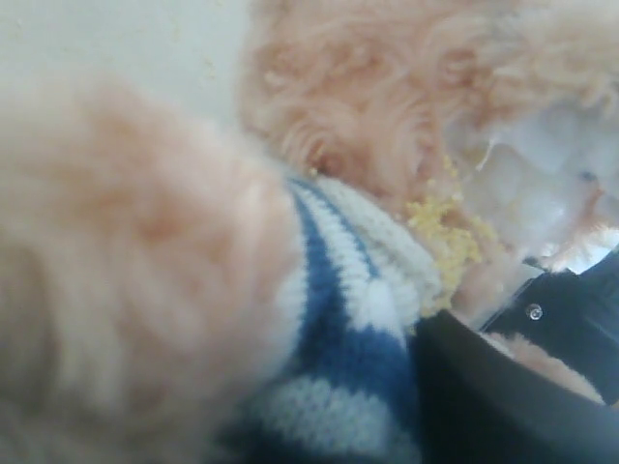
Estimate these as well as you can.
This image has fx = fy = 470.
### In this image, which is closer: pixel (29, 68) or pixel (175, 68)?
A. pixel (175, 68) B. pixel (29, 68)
B. pixel (29, 68)

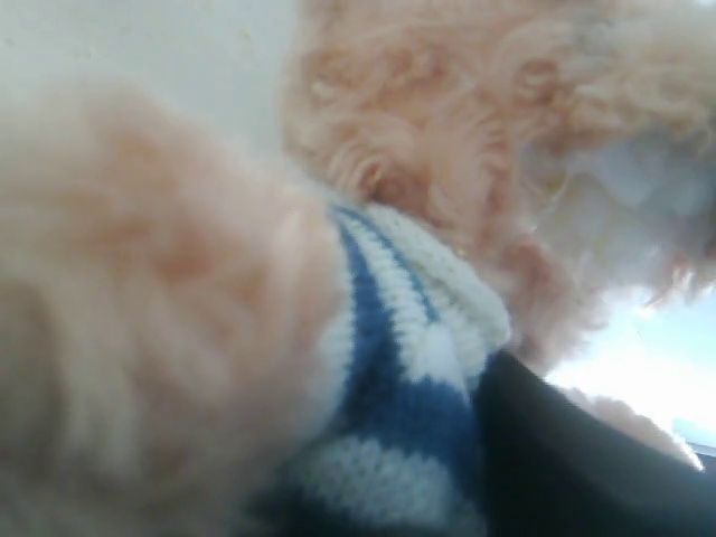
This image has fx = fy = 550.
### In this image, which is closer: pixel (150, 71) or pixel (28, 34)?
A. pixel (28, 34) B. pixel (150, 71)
A. pixel (28, 34)

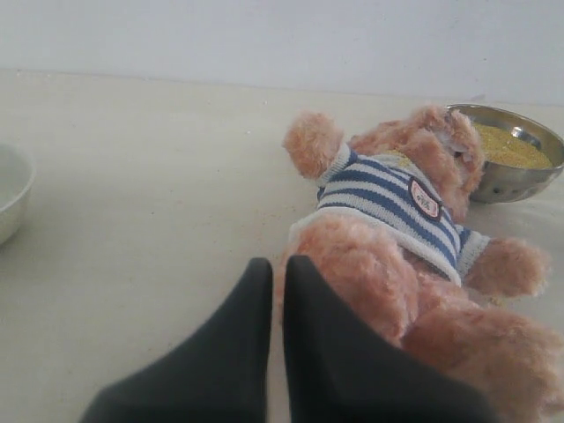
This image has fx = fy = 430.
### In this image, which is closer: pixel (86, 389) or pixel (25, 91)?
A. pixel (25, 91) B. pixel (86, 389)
B. pixel (86, 389)

